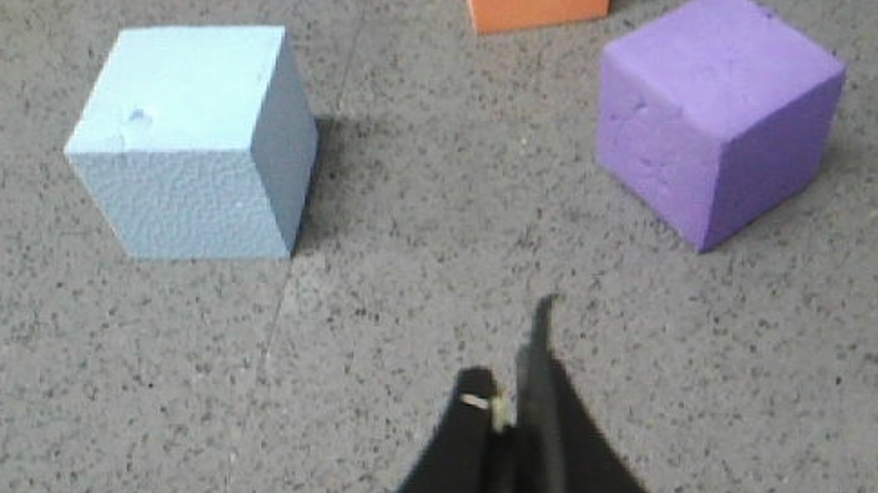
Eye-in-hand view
How far should the end effector advance along its axis to be level with the purple cube at pixel (717, 96)? Give it in inches. Round it.
Approximately 7 in

Find: distance between gripper tips and the block at pixel (195, 138). Give it in inches. Round it.
Approximately 8 in

Is the purple cube at pixel (717, 96) on the left or right of the gripper as seen in the photo?
Right

